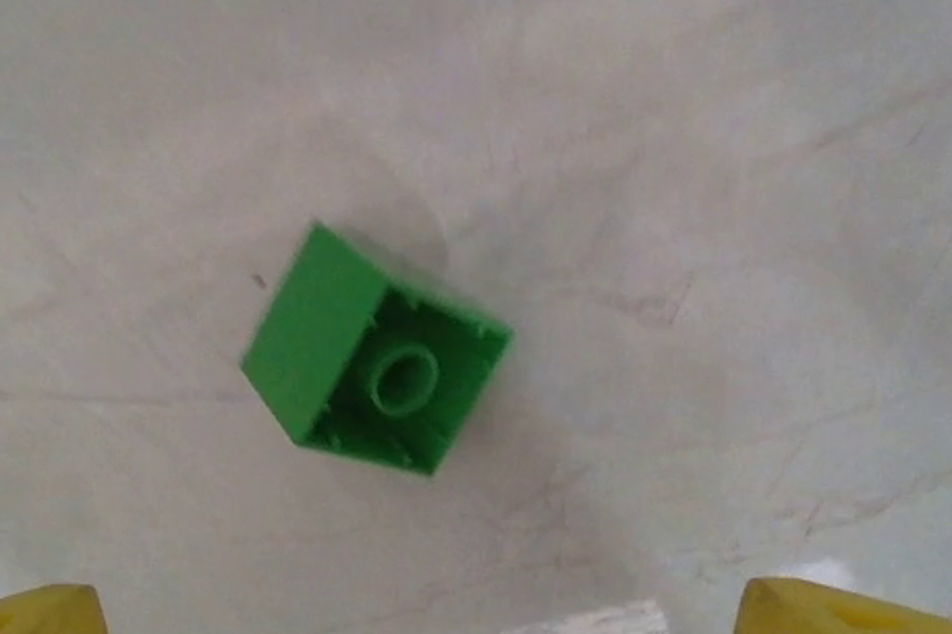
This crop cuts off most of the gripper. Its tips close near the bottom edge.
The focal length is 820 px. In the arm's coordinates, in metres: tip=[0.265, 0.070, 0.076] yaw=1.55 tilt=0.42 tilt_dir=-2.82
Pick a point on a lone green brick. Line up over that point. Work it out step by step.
Lone green brick: at (374, 351)
Where the gripper would land: (467, 473)
Gap right in the picture: about -0.014 m
Gap up in the picture: about 0.026 m
Picture right, in the arm's axes = (cos(yaw), sin(yaw)) = (cos(1.55), sin(1.55)) = (0.021, 1.000)
Picture up, in the arm's axes = (-sin(yaw), cos(yaw)) = (-1.000, 0.021)
Move = gap right * picture right + gap up * picture up = -0.014 * (0.021, 1.000) + 0.026 * (-1.000, 0.021) = (-0.026, -0.013) m
Goal = tip + move = (0.265, 0.070) + (-0.026, -0.013) = (0.239, 0.057) m
Length of the move = sqrt((-0.026)^2 + (-0.013)^2) = 0.029 m
Lined up before the move (within 0.02 m)? 0.029 >= 0.02, so no
